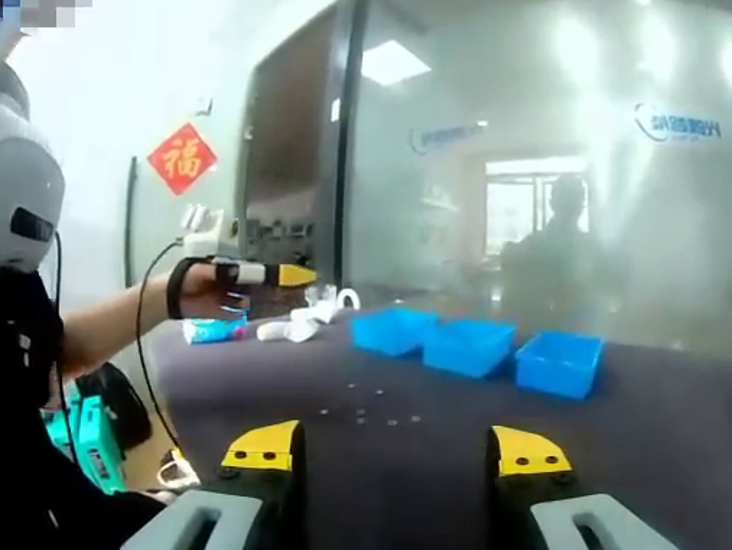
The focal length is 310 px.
the spot at 273,516 camera depth (cm): 5.3
the spot at 409,378 camera depth (cm): 43.1
the spot at 347,269 camera depth (cm): 108.9
the spot at 275,85 camera depth (cm): 152.3
the spot at 634,101 camera depth (cm): 41.0
the spot at 456,42 camera depth (cm): 70.9
camera-to-spot at 207,88 distance (cm): 145.3
